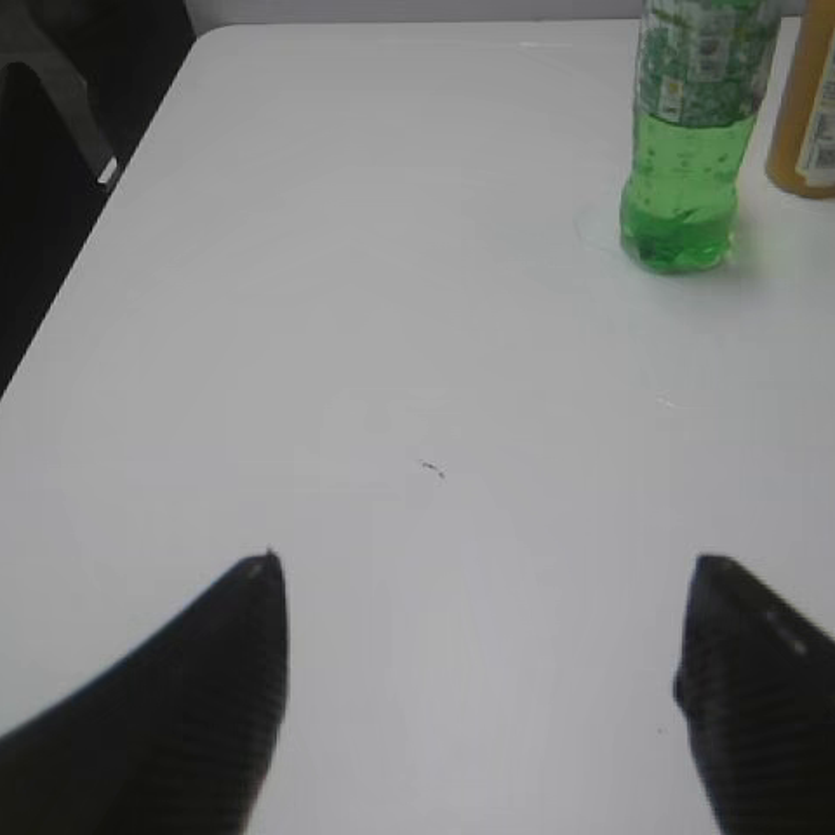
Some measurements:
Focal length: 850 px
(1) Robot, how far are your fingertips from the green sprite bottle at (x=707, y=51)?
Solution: 12.5 inches.
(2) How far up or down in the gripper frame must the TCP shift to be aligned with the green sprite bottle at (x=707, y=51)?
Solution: Up: 3.2 inches.
